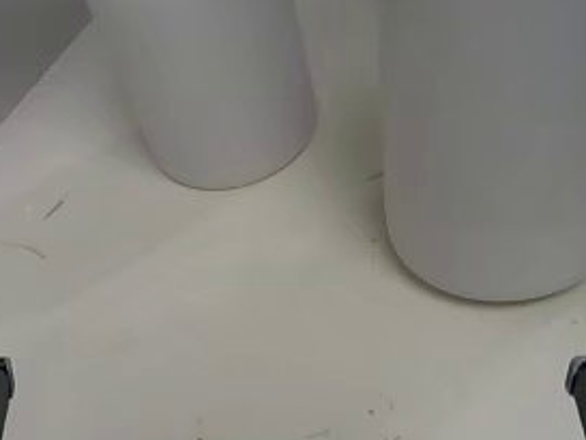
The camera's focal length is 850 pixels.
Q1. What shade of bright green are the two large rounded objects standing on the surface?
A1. They are pale grey, not green.

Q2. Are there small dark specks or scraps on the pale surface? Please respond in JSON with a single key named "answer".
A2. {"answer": "yes"}

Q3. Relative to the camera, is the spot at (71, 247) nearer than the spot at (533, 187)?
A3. No.

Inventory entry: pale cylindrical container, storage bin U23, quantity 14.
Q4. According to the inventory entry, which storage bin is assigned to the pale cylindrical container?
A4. Storage bin U23

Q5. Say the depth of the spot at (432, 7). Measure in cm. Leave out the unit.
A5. 21.9

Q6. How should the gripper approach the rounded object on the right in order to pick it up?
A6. Open the jaws wide and close them gently around its smooth, curved sides, keeping it upright.

